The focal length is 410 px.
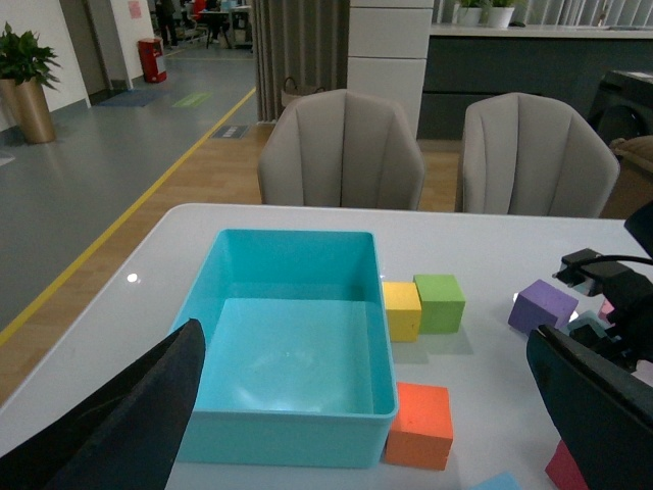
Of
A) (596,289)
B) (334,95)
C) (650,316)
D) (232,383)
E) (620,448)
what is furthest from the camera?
(334,95)

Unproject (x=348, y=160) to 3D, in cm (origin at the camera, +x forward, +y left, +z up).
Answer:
(101.4, -5.6, 22.3)

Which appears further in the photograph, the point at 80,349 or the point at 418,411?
the point at 80,349

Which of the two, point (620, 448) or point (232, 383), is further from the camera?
point (232, 383)

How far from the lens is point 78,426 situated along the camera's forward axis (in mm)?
65

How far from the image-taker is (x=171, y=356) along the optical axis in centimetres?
8.4

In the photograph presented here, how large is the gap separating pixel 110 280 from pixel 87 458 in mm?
724

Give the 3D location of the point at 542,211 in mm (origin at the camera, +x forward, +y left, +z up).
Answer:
(1039, -555, 99)

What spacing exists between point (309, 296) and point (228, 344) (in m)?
0.151

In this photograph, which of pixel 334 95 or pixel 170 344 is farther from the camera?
pixel 334 95

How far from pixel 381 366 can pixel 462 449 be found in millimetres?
125

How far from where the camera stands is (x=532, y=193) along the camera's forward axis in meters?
1.022

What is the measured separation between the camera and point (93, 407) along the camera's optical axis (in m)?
0.069

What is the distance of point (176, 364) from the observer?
0.279 ft

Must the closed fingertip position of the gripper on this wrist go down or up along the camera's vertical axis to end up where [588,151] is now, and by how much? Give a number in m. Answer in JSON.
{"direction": "up", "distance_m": 0.264}

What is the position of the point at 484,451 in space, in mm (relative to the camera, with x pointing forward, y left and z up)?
(440, -172, -219)

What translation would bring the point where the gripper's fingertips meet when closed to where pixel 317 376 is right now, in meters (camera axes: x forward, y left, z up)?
(0.419, 0.019, -0.140)

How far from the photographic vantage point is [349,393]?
1.633ft

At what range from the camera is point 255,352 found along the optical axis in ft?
1.821

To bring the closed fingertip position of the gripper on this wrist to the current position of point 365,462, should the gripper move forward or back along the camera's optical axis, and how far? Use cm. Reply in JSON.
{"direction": "forward", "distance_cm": 30.6}

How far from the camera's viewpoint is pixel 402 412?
406 millimetres

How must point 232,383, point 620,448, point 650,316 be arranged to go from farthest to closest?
1. point 232,383
2. point 650,316
3. point 620,448

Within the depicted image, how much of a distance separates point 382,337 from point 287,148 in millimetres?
651

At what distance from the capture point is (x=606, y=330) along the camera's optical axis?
0.387 metres

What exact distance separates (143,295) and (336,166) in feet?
1.830

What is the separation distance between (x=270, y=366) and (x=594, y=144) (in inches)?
37.45

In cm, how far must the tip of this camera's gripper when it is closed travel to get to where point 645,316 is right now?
37.3
